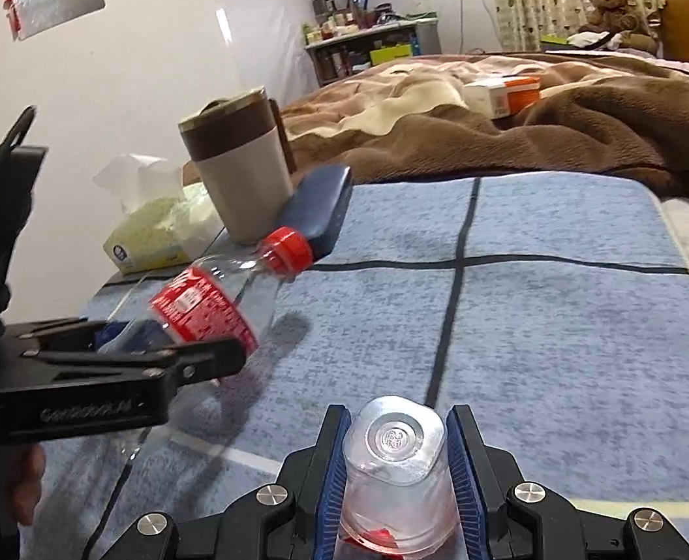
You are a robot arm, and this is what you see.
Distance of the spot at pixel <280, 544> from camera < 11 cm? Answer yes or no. yes
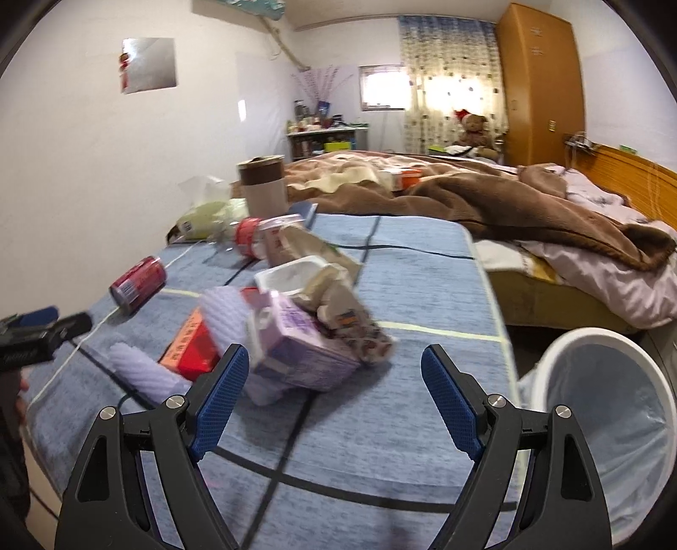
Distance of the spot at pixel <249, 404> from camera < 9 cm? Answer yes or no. no
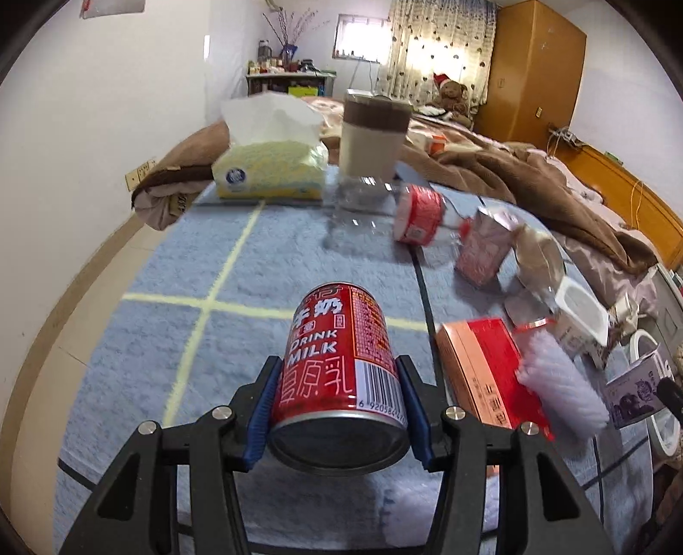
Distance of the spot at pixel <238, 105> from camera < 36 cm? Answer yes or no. yes
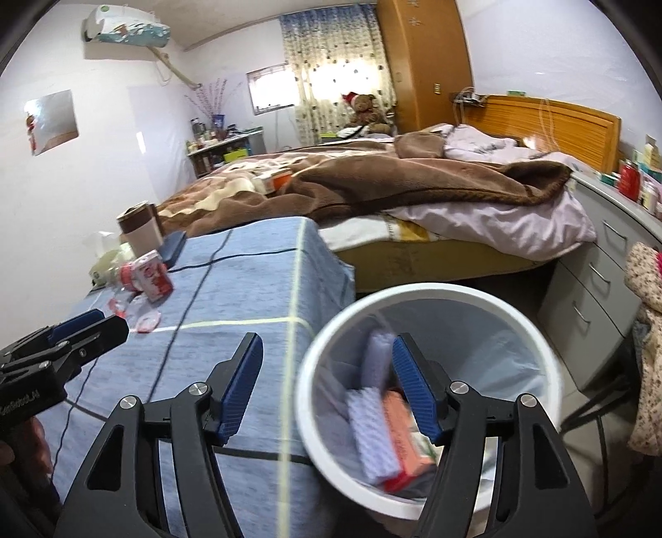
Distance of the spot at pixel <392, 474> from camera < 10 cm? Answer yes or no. no
